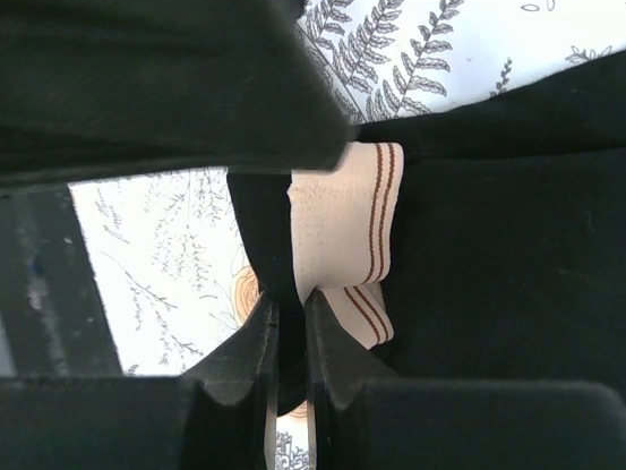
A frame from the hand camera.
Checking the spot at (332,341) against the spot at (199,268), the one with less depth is the spot at (332,341).
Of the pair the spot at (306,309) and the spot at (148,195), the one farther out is the spot at (148,195).
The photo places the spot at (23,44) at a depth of 6.1 cm.
